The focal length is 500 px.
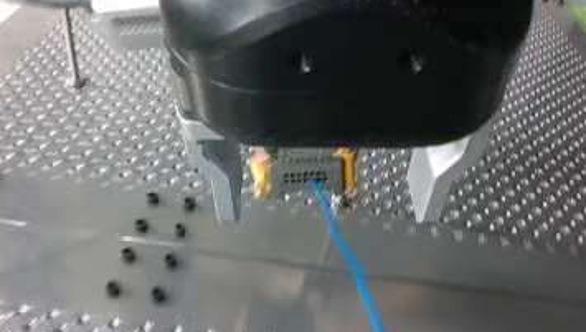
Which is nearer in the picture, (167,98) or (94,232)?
(94,232)

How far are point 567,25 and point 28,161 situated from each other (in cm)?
82.6

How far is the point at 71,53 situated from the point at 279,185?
0.315 metres

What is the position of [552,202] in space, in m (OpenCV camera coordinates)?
(0.244, 0.034, 0.476)

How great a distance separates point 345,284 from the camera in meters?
0.370

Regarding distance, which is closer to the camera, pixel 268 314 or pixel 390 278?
pixel 268 314

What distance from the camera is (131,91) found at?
1.743 feet

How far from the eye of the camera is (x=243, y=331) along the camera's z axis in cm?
32.9

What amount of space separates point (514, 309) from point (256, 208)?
21.2 cm

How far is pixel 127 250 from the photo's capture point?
14.29 inches

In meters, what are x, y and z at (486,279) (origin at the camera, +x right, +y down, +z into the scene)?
(0.150, 0.089, 0.391)

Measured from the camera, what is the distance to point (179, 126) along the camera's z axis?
493 mm

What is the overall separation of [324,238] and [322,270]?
3.3 cm

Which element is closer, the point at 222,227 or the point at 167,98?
the point at 222,227

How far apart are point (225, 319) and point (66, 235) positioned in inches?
5.45

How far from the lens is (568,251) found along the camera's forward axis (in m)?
0.427

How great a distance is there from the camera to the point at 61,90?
51.7cm

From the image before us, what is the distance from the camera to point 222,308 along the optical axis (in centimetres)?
34.0

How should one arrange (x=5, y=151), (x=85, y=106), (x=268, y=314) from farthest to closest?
1. (x=85, y=106)
2. (x=5, y=151)
3. (x=268, y=314)

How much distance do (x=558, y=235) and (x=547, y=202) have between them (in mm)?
43

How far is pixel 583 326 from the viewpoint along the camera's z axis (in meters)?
0.368

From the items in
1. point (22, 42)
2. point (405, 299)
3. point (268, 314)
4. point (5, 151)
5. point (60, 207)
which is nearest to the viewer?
point (268, 314)

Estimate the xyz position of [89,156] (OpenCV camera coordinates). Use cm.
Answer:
(-18.0, -0.9, 44.4)
